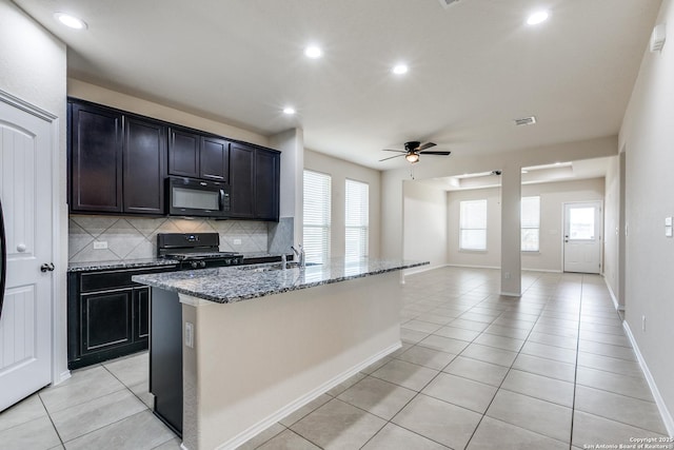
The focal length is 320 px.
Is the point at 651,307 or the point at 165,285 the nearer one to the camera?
the point at 165,285

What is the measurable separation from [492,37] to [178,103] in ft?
11.4

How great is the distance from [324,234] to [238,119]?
2.76 m

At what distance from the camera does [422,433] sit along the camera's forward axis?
191cm

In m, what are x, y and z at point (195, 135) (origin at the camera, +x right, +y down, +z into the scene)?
(-1.78, -1.12, 3.98)

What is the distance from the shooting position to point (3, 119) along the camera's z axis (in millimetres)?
2154

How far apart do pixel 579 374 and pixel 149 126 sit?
16.0 ft

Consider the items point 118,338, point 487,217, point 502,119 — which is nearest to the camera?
point 118,338

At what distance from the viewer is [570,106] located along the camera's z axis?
389 centimetres

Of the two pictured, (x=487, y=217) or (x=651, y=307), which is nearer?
(x=651, y=307)

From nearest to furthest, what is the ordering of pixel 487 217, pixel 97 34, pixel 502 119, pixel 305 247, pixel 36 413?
pixel 36 413, pixel 97 34, pixel 502 119, pixel 305 247, pixel 487 217

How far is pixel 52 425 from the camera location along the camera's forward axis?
201cm

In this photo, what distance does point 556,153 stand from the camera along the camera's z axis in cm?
555

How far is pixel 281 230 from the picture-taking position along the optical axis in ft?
16.3

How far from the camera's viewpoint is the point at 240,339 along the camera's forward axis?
186 centimetres

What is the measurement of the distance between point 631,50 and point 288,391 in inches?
154

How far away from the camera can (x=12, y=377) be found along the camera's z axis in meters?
2.21

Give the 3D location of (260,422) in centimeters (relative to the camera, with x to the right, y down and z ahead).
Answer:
(-47, 122, 196)

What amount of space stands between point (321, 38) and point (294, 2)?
427 millimetres

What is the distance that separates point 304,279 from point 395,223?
5.89m

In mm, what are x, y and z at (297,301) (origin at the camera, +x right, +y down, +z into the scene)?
(-278, 542, 2232)

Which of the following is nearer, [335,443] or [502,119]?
[335,443]

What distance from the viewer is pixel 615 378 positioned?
261 centimetres
